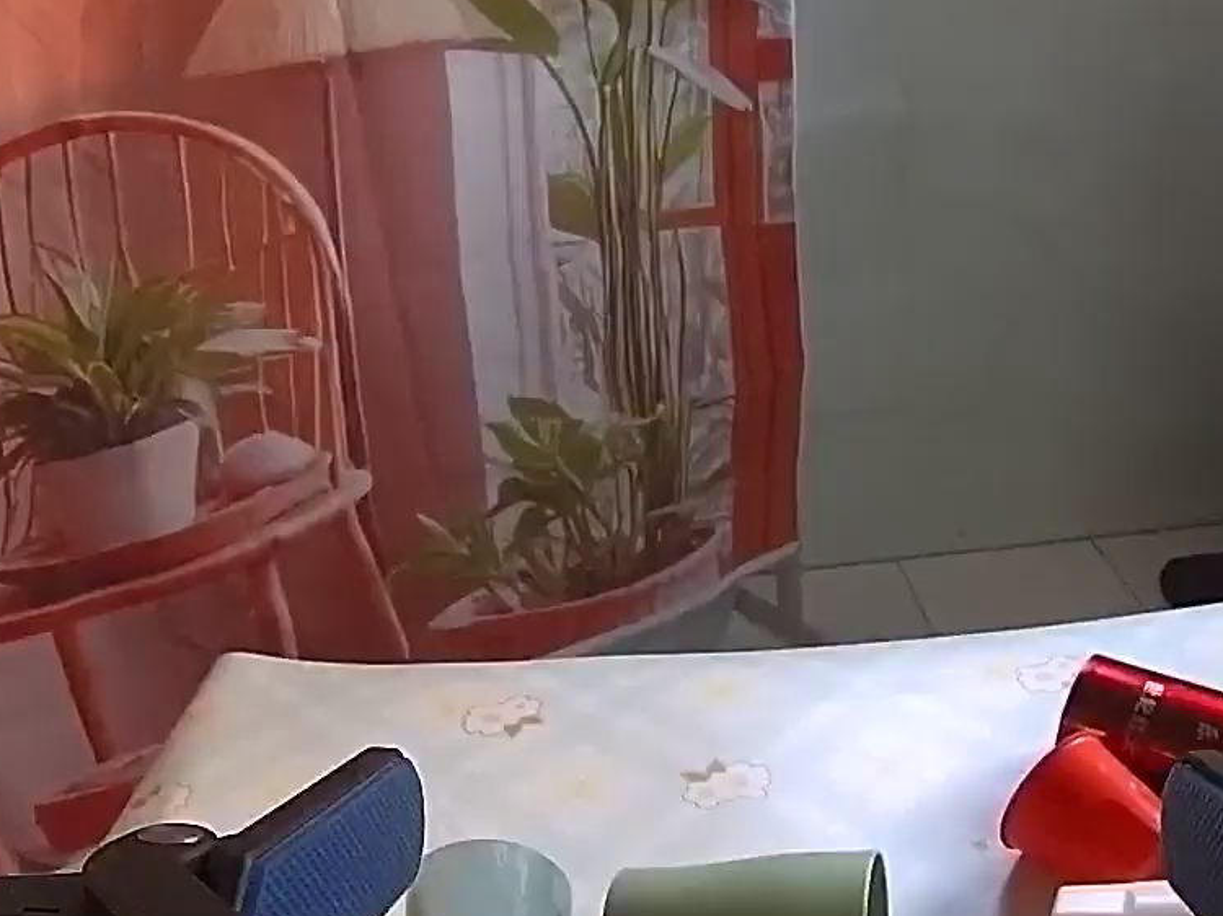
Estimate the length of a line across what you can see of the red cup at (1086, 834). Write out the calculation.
Physical size: about 5.6 cm
Opposite edges: (1057, 878), (1129, 771)
Size in the image = sqrt((1129 - 1057)^2 + (878 - 771)^2) = 129 px
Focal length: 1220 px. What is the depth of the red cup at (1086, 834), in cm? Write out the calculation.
Distance = focal length * physical size / size in the image = 1220 * 5.6 / 129 = 53.0 cm
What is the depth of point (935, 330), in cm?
160.2
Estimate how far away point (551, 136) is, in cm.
102.3
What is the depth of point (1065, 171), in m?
1.53
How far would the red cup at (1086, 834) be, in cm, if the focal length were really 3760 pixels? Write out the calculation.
Distance = focal length * physical size / size in the image = 3760 * 5.6 / 129 = 163.2 cm
